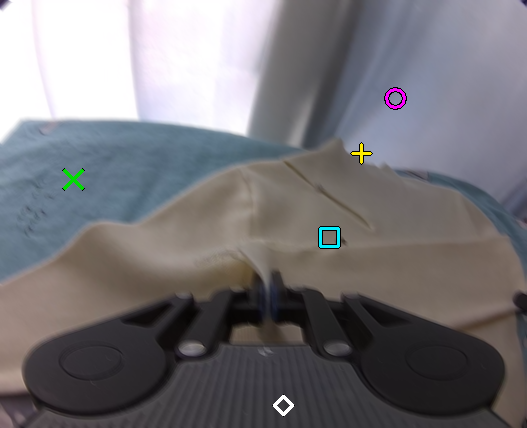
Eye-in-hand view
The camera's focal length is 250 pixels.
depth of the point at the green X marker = 21.7 cm
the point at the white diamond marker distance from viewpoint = 4.1 cm
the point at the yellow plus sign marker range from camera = 40.5 cm
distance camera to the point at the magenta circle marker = 31.4 cm
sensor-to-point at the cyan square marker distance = 21.5 cm
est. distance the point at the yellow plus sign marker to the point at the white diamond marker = 42.9 cm
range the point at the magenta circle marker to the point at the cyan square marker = 27.0 cm
